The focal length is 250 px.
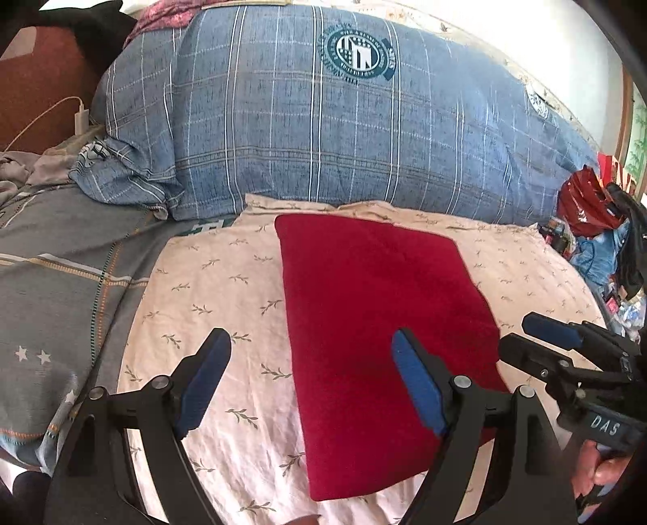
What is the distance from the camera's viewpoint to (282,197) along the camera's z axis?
42.3 centimetres

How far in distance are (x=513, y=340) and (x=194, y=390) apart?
0.522ft

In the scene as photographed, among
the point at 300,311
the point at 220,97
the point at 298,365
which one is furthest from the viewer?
the point at 220,97

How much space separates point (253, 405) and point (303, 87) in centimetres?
45.7

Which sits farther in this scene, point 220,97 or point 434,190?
point 434,190

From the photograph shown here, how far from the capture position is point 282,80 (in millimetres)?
346

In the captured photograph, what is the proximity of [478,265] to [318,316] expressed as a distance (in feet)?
0.997

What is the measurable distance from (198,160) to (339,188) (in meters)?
0.255

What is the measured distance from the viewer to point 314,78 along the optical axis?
1.148 feet

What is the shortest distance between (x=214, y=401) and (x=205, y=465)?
54 mm

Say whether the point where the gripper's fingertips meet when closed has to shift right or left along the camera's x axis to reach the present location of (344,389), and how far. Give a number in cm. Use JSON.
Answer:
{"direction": "right", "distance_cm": 2.1}

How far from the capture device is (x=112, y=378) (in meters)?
0.163

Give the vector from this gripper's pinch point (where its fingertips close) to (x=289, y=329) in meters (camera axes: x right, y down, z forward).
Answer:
(-0.016, 0.013, 0.052)

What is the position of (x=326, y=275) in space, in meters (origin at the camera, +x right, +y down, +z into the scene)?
(0.012, 0.008, 0.202)

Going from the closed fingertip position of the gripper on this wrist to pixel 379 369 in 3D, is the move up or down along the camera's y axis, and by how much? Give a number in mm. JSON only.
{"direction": "down", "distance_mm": 32}

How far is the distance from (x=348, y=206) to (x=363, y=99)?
21.0cm

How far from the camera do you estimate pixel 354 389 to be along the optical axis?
13.9 centimetres

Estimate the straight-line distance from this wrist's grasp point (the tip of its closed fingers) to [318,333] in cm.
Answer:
4.0

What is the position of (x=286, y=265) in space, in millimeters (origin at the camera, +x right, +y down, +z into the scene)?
(-22, 1, 216)

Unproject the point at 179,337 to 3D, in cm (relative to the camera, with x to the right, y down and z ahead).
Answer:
(-12.5, 6.8, 20.6)

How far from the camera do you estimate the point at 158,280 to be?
0.270 metres

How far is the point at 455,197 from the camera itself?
45.6 centimetres

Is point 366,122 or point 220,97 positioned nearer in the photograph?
point 220,97

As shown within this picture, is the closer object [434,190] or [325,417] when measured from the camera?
[325,417]

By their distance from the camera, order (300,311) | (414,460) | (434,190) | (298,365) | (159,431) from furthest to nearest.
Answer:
(434,190) > (300,311) > (298,365) > (414,460) > (159,431)

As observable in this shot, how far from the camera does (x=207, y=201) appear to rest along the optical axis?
41.5 cm

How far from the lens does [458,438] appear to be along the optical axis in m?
0.044
